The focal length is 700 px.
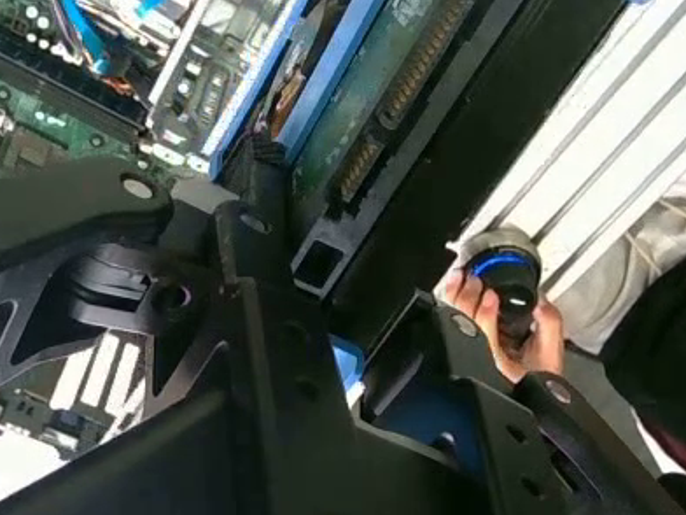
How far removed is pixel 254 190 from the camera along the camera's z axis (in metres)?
0.13

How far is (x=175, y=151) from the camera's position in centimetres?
36.6

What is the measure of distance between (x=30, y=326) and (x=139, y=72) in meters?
0.37

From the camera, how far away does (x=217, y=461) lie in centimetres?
7.5

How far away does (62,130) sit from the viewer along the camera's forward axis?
506mm

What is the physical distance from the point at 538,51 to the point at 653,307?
85.1cm

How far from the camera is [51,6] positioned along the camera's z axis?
0.44 meters

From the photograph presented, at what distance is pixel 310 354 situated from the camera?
3.43 inches

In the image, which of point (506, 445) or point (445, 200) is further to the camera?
point (445, 200)

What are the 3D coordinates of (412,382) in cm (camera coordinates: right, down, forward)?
(1.2, 2.1, 12.0)

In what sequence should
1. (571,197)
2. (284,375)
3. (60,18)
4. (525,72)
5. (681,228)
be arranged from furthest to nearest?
1. (681,228)
2. (571,197)
3. (60,18)
4. (525,72)
5. (284,375)

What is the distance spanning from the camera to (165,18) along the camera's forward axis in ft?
1.36

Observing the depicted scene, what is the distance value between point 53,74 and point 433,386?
1.441 ft

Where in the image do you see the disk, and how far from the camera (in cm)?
(410, 72), 11.1 cm

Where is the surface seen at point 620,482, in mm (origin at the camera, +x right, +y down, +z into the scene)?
(41, 34, 108)

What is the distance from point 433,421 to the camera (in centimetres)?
10.9

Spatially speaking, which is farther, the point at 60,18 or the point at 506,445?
the point at 60,18

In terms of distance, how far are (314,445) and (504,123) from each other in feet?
0.20
